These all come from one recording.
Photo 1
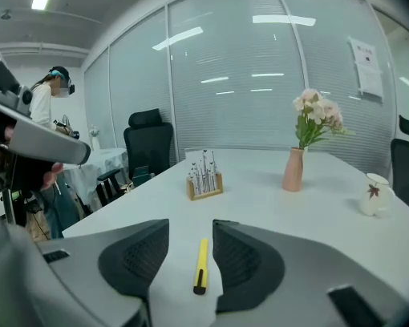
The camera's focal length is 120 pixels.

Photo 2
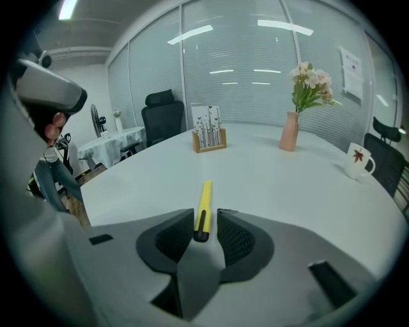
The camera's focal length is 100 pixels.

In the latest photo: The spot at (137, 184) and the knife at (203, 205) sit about 14.9 centimeters from each other.
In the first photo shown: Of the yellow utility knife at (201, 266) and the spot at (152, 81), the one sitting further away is the spot at (152, 81).
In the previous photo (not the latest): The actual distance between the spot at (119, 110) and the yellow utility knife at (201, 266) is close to 191.0 centimeters.
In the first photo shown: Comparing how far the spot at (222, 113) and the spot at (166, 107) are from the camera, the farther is the spot at (166, 107).
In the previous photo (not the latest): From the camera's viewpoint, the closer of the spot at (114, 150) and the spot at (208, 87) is the spot at (208, 87).
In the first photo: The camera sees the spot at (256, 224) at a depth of 23.9 centimeters.
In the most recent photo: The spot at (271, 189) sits 14.3 centimeters from the camera.
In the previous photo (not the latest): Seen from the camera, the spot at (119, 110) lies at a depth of 135.4 centimeters.
